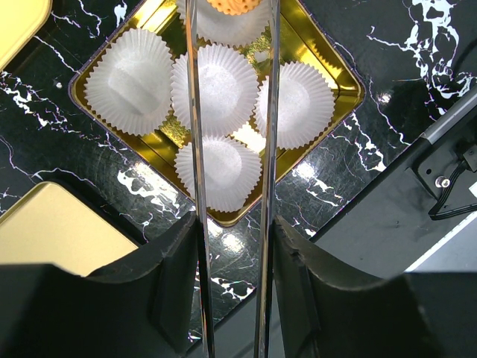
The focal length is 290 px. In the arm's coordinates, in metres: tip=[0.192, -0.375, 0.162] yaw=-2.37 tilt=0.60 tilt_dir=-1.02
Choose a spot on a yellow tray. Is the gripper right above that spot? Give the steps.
Yellow tray: pixel (305, 45)
Spot straight below the gripper: (218, 167)
Gap right in the picture ≈ 0.080 m
Gap up in the picture ≈ 0.105 m
Picture right, in the arm's axes = (cos(yaw), sin(yaw)) = (cos(-2.37), sin(-2.37)) = (-0.717, -0.697)
Picture up, in the arm's axes = (-sin(yaw), cos(yaw)) = (0.697, -0.717)
Move = gap right × picture right + gap up × picture up = 0.080 × (-0.717, -0.697) + 0.105 × (0.697, -0.717) = (0.016, -0.131) m
Target = tip + move = (0.192, -0.375) + (0.016, -0.131) = (0.208, -0.506) m
Length of the move = √(0.016² + (-0.131)²) = 0.132 m
Lined up (within 0.02 m)? 0.132 ≥ 0.02, so no
